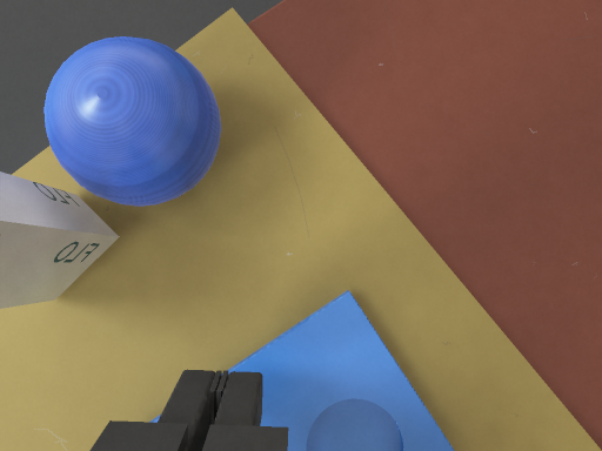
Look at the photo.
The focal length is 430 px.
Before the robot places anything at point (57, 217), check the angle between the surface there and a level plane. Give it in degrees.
90
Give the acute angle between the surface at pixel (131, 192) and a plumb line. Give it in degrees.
23
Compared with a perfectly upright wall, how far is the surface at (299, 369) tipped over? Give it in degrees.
90
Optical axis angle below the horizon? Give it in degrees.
85
